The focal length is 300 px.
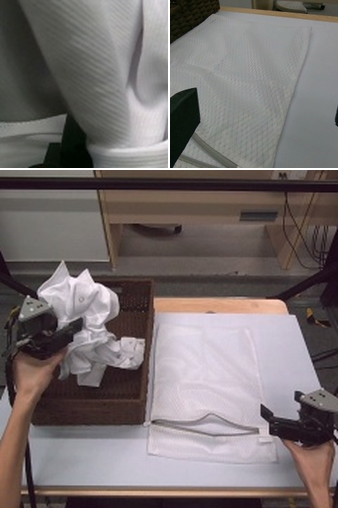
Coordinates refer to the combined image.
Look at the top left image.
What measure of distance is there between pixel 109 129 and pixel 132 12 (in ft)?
0.08

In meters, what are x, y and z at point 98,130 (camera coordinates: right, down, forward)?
(0.003, 0.011, 0.068)

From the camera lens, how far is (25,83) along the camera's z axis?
0.07m

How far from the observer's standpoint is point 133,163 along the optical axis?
2.61 inches

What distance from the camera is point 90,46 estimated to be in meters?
0.06

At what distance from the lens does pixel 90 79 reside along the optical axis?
0.06 meters

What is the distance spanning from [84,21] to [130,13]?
12 mm

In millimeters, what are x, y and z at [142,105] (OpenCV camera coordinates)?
(13, 5, 70)

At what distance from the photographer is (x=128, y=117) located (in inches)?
2.64

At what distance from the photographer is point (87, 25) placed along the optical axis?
57 millimetres

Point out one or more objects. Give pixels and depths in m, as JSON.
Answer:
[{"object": "shirt", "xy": [132, 46], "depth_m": 0.066}]

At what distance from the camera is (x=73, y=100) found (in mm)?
66

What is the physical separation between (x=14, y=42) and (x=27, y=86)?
0.45 inches

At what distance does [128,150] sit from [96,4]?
3.2 centimetres

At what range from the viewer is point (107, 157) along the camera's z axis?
6.8 centimetres
